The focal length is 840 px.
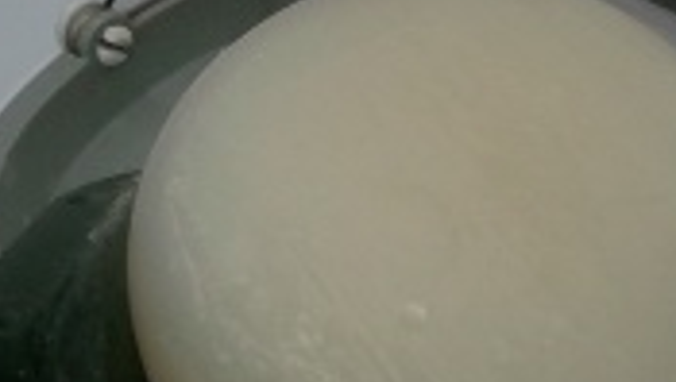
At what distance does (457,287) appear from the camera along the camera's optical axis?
2.79 inches

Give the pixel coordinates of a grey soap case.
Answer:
[9, 160]

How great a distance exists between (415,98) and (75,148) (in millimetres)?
61

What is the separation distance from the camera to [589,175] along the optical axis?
75 millimetres

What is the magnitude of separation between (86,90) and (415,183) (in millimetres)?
67

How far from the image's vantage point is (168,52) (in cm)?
13.5

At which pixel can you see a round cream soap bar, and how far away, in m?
(457, 275), 0.071 m

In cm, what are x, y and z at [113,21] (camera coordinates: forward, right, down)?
(12.8, -3.3, -2.6)

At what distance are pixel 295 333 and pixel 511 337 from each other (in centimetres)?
1.8

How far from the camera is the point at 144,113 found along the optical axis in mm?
130

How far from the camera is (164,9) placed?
13.2cm

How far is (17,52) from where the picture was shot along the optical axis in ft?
0.645

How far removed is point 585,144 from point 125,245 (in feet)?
0.148

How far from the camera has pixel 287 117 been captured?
0.081 meters

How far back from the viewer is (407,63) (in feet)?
0.270

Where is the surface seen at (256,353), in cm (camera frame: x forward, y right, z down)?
(7.1, -0.7, 1.4)
